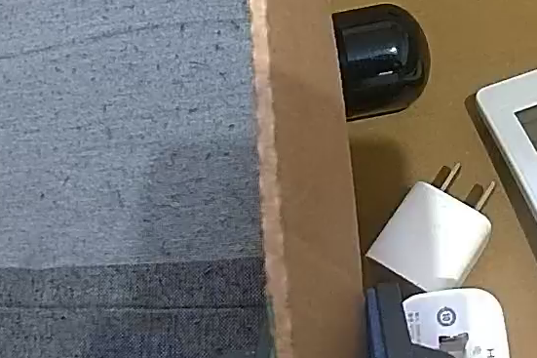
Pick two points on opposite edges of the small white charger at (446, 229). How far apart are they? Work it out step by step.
Actual span ≈ 2.8 cm
Edges: (402, 201), (481, 253)
Span in the image = √((481 − 402)² + (253 − 201)²) = 95 px
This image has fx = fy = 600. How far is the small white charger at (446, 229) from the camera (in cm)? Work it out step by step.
Distance = focal length × actual span ÷ span in the image = 600 × 2.8 ÷ 95 = 17.7 cm
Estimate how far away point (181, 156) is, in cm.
22.1
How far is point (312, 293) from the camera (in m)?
0.092
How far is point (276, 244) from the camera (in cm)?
8.6
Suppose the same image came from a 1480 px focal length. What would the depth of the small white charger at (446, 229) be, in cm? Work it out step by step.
Distance = focal length × actual span ÷ span in the image = 1480 × 2.8 ÷ 95 = 43.6 cm
